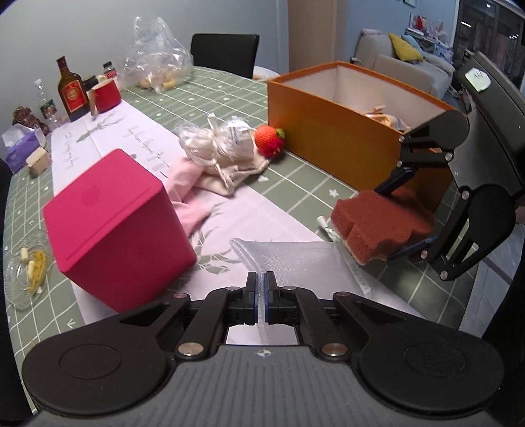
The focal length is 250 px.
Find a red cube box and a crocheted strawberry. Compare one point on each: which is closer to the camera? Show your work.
Red cube box: pixel (115, 227), depth ~ 16.5 cm
Crocheted strawberry: pixel (271, 140), depth ~ 36.2 cm
Comparison: 16.5 < 36.2
Closer: red cube box
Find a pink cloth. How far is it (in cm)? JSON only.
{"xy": [187, 194], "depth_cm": 33.9}
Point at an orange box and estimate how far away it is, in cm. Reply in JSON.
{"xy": [328, 131], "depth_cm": 31.2}
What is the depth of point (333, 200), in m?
0.326
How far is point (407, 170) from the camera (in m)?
0.211
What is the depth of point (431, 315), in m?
0.211
